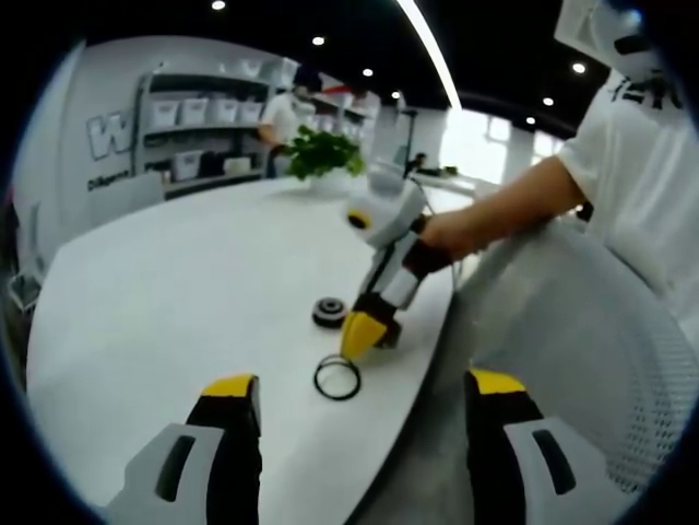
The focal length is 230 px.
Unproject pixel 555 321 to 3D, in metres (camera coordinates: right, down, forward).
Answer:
(0.184, 0.048, 0.156)

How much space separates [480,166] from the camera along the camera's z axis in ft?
13.40

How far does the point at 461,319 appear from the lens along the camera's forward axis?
31.9 cm

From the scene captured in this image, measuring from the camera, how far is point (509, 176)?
3827 millimetres

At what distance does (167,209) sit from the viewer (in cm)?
67.6

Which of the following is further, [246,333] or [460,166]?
[460,166]

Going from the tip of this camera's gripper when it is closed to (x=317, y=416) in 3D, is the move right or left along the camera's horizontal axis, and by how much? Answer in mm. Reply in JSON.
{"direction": "left", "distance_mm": 38}

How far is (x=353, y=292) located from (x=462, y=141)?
203.94 inches

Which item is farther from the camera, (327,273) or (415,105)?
(415,105)

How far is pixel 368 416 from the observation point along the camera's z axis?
174 mm

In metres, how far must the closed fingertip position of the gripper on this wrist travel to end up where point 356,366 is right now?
0.12

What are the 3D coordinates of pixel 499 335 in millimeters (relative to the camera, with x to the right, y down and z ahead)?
(161, 74, 222)

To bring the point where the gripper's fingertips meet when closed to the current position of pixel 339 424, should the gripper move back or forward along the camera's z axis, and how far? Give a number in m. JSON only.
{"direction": "forward", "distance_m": 0.049}

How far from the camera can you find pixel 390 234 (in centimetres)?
22.8

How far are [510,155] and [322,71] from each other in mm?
3975

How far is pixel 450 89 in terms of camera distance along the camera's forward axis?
305.0 centimetres

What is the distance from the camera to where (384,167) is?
0.20 meters

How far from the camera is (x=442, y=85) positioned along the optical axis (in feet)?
11.28

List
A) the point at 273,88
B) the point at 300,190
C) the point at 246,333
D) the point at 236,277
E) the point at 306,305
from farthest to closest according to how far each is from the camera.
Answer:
1. the point at 273,88
2. the point at 300,190
3. the point at 236,277
4. the point at 306,305
5. the point at 246,333

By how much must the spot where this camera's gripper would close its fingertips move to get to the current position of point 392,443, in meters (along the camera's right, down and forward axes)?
(0.025, 0.084, 0.036)

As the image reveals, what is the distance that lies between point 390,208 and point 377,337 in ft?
0.39

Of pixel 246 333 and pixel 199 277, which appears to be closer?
pixel 246 333

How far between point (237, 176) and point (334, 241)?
2.32 meters

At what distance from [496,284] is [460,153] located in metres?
5.06

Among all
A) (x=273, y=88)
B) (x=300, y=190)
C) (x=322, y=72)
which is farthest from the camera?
(x=322, y=72)

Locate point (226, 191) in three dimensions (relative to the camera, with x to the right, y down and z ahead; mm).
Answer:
(-640, -380, 959)

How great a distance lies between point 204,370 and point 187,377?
0.073 feet
